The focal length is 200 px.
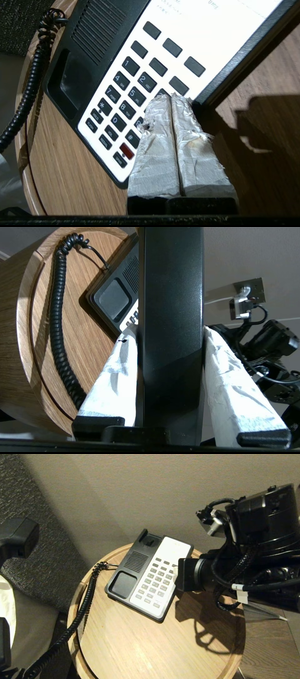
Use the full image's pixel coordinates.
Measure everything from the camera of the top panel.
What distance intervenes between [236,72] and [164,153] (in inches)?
3.35

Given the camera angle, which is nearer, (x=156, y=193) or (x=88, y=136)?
(x=156, y=193)

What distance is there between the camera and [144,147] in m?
0.088

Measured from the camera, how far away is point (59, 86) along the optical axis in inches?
9.26

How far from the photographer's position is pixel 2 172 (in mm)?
488

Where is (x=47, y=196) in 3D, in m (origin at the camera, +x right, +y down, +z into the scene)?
(-0.140, 0.115, 0.274)

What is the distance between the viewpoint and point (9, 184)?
522 mm

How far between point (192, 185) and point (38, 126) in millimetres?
267

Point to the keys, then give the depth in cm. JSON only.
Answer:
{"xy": [135, 97], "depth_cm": 17.7}

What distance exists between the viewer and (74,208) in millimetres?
248

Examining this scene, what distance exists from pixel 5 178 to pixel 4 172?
2.2 centimetres

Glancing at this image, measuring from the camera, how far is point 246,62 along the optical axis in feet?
0.435

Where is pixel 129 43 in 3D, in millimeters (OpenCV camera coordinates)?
(-18, -59, 175)

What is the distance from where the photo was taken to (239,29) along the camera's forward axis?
0.431 feet

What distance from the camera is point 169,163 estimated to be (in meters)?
0.080

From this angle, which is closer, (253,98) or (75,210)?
(253,98)

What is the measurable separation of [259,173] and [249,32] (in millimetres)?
111

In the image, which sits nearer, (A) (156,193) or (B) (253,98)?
(A) (156,193)
